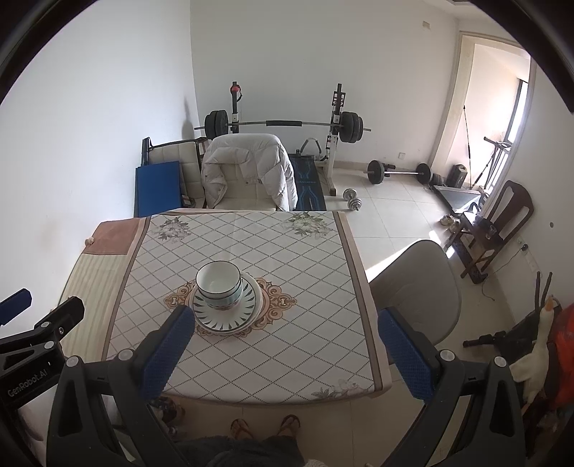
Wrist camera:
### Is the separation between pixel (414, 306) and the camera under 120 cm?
yes

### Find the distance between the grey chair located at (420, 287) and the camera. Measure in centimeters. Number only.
65.4

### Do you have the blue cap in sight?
no

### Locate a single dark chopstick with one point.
can't see any single dark chopstick

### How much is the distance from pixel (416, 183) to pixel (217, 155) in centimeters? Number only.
251.4

